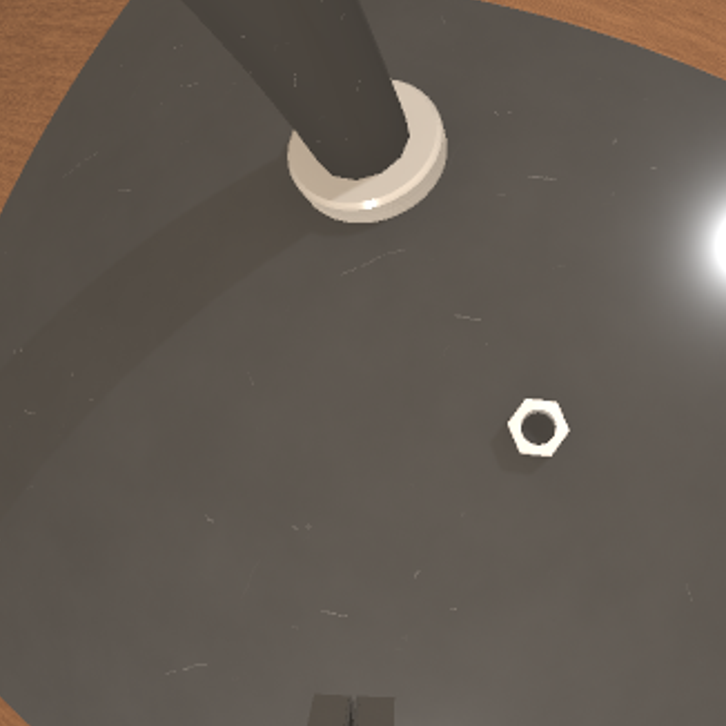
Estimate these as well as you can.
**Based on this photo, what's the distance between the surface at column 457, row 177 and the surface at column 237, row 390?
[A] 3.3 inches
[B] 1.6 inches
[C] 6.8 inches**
[C] 6.8 inches

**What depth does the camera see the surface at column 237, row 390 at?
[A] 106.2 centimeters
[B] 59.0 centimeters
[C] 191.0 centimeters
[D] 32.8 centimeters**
[D] 32.8 centimeters

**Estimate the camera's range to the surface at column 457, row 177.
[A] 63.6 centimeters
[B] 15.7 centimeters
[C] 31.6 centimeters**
[C] 31.6 centimeters

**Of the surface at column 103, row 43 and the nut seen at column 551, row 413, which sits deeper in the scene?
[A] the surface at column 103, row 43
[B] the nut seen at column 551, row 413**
[A] the surface at column 103, row 43

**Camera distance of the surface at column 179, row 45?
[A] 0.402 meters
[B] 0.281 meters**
[A] 0.402 meters

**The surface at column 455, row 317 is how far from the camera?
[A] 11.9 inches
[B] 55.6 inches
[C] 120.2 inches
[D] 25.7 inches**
[A] 11.9 inches

